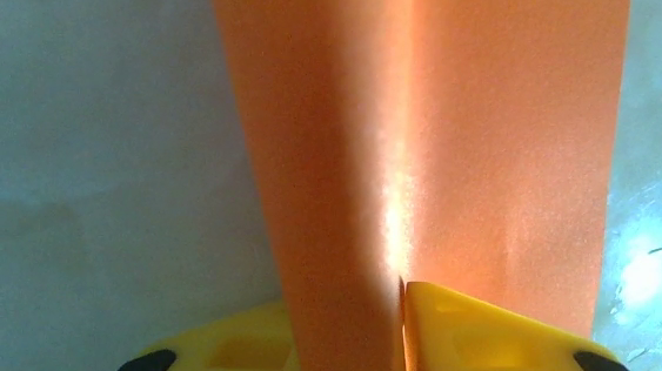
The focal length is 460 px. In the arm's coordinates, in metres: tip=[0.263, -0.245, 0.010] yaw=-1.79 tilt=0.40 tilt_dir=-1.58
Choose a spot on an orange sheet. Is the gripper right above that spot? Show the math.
Orange sheet: at (421, 8)
Going straight down, the gripper lands at: (372, 304)
Offset right in the image: about 0.006 m
Offset up in the image: about 0.059 m
Image right, in the arm's axes = (cos(yaw), sin(yaw)) = (cos(-1.79), sin(-1.79)) = (-0.217, -0.976)
Image up, in the arm's axes = (-sin(yaw), cos(yaw)) = (0.976, -0.217)
Move = offset right * image right + offset up * image up = 0.006 * (-0.217, -0.976) + 0.059 * (0.976, -0.217) = (0.056, -0.019) m
Target = tip + move = (0.263, -0.245) + (0.056, -0.019) = (0.319, -0.264) m
Length of the move = sqrt(0.056^2 + (-0.019)^2) = 0.059 m
Lined up (within 0.02 m)? 0.059 >= 0.02, so no
